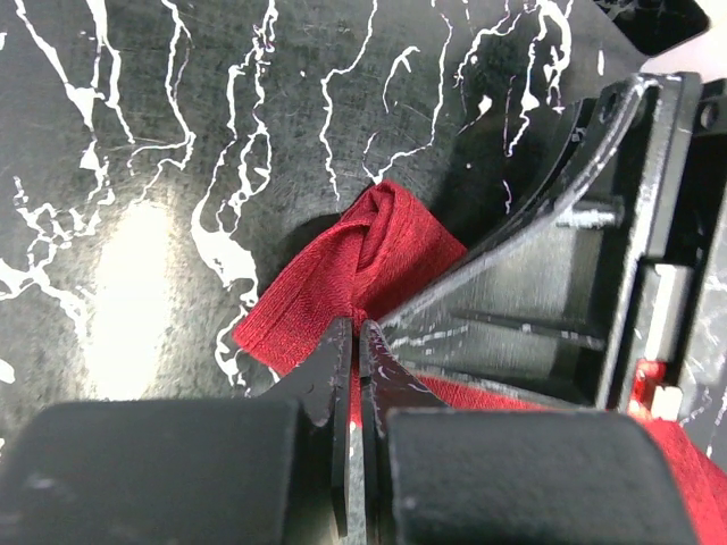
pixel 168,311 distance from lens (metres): 0.165
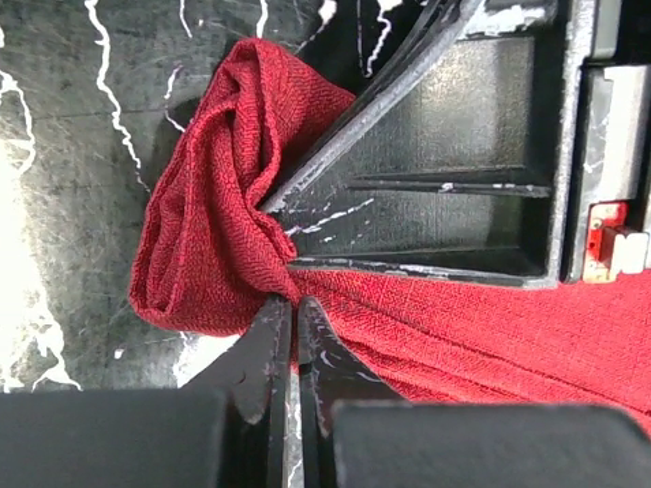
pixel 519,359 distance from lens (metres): 0.193
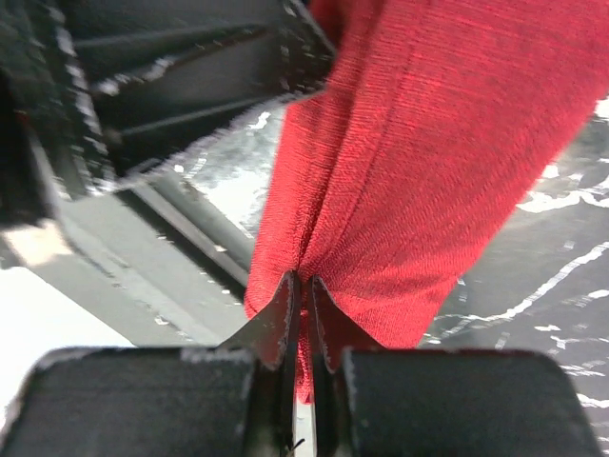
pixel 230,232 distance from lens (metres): 0.196
